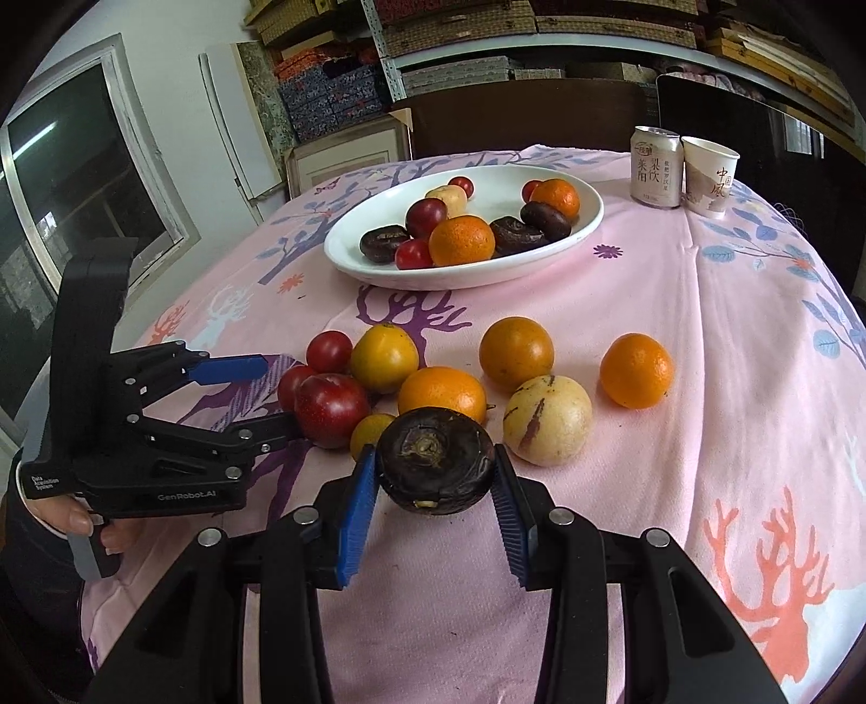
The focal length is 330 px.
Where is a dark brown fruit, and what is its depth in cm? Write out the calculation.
Location: (434, 455)
Edges: (376, 455), (493, 466)
Size in the image = sqrt((493 - 376)^2 + (466 - 455)^2) = 118 px
Actual size ≈ 4.0 cm
Depth = focal length * actual size / size in the image = 330 * 4.0 / 118 = 11.2 cm
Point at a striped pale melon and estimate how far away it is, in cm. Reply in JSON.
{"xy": [548, 414], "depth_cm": 12.4}
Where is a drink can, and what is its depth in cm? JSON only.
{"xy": [656, 150], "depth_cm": 23.3}
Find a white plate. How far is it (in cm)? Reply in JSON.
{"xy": [494, 199], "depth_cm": 33.4}
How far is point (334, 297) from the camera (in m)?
0.27
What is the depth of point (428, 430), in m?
0.12
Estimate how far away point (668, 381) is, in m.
0.13
